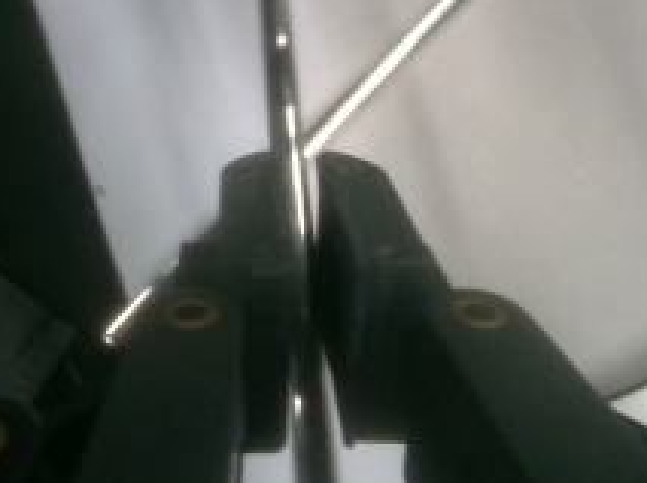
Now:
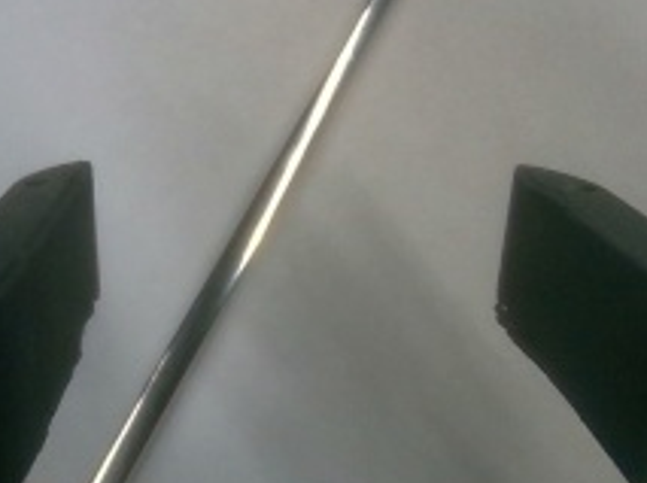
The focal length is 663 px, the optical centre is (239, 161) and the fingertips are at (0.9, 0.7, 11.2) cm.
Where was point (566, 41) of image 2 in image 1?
[600, 53]
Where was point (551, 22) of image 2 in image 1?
[594, 35]
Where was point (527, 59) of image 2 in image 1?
[566, 58]
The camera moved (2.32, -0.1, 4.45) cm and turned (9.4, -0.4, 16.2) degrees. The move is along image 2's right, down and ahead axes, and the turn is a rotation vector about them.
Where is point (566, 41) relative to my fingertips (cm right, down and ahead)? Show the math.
Match in image 1: (600, 53)
Lens distortion: small
Without the rotation = (600, 53) rotated by (-9.4, 0.4, -16.2) degrees = (568, 67)
Shift in y = 67 − 41 = 26 px
Pixels from centre = 67 − 161 = -94 px
Depth = (focal length × move down − pixels from centre × move ahead) ÷ shift = (663 × (-0.1) − (-94) × 4.45) ÷ 26 = (-66.3 − (-418.3)) ÷ 26 = 352 ÷ 26 = 13.5 cm
Right of the camera = (x − centre x) × depth ÷ focal length = (566 − 239) × 13.5 ÷ 663 = 6.7 cm
Down from the camera = (y − centre y) × depth ÷ focal length = (41 − 161) × 13.5 ÷ 663 = -2.4 cm
Offset = (right, down, depth) − fingertips = (6.7, -2.4, 13.5) − (0.9, 0.7, 11.2) = (5.8, -3.1, 2.3) cm
Would the fingertips close on that exact spot? no
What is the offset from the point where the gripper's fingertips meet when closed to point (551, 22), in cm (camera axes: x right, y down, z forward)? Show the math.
Match in image 1: (594, 35)
Lens distortion: small
Without the rotation = (594, 35) rotated by (-9.4, 0.4, -16.2) degrees = (557, 52)
Shift in y = 52 − 22 = 30 px
Pixels from centre = 52 − 161 = -109 px
Depth = (focal length × move down − pixels from centre × move ahead) ÷ shift = (663 × (-0.1) − (-109) × 4.45) ÷ 30 = (-66.3 − (-485.05)) ÷ 30 = 418.75 ÷ 30 = 14.0 cm
Right of the camera = (x − centre x) × depth ÷ focal length = (551 − 239) × 14.0 ÷ 663 = 6.6 cm
Down from the camera = (y − centre y) × depth ÷ focal length = (22 − 161) × 14.0 ÷ 663 = -2.9 cm
Offset = (right, down, depth) − fingertips = (6.6, -2.9, 14.0) − (0.9, 0.7, 11.2) = (5.7, -3.6, 2.8) cm
Would the fingertips close on that exact spot? no
